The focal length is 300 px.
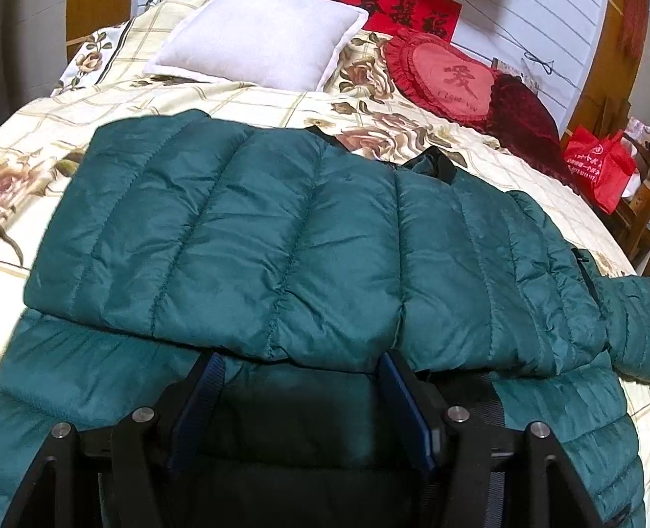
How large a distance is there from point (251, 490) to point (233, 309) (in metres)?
0.070

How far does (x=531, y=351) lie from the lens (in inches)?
5.10

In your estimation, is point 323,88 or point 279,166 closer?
point 279,166

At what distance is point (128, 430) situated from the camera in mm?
57

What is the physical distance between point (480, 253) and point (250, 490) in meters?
0.161

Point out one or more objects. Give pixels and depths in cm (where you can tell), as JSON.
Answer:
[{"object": "red heart cushion", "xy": [450, 80], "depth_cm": 76.4}, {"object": "dark green puffer jacket", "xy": [278, 242], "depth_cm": 13.2}, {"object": "white pillow", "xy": [252, 42], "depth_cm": 48.9}, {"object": "red bag", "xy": [595, 170]}]

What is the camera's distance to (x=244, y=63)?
501 millimetres

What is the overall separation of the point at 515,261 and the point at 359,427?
151 millimetres

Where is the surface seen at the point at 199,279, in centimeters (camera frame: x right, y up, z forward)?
(-5.1, -0.6, 11.5)

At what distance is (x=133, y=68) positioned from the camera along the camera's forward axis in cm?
52.1

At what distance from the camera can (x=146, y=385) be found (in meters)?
0.097

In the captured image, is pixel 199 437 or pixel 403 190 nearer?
pixel 199 437

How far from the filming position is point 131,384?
0.313 feet

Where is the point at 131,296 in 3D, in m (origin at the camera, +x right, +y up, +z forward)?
(-0.080, -0.013, 0.106)

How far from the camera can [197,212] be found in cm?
13.1

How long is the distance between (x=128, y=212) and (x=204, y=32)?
0.605m

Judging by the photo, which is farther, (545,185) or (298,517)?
(545,185)

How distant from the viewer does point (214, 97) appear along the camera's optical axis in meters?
0.418
